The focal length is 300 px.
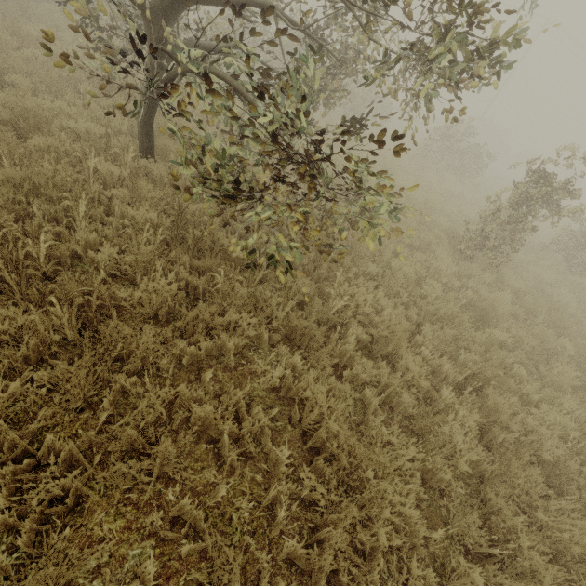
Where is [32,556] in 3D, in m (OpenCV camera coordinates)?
(-1.77, 1.79, 2.00)

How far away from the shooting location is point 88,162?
15.7ft

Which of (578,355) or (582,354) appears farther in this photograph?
(578,355)

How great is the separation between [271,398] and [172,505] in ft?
4.50

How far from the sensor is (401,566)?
276 cm

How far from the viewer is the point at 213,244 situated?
443 cm

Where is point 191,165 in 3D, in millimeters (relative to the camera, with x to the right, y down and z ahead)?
(-1125, -1409, 3281)

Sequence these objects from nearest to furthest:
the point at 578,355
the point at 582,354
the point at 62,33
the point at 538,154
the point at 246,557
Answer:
the point at 246,557 → the point at 582,354 → the point at 578,355 → the point at 62,33 → the point at 538,154

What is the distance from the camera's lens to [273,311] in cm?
395

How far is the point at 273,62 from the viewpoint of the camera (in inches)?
633

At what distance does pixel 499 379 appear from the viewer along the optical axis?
4.50 metres

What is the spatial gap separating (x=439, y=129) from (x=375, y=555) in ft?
64.3

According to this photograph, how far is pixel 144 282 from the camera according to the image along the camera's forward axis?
3.42 m

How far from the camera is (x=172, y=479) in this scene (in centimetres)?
259

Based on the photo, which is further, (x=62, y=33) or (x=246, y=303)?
(x=62, y=33)

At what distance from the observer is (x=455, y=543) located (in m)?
3.08

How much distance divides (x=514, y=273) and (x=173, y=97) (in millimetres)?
9582

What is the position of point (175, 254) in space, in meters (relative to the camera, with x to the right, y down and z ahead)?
(-1.65, -0.54, 4.16)

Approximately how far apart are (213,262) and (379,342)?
2.78m

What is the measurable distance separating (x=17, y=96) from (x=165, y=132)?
557 cm

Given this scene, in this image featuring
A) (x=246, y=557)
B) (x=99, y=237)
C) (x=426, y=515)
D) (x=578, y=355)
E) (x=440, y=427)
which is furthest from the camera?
(x=578, y=355)

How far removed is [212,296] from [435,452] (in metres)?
3.37

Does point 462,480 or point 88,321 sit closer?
point 88,321
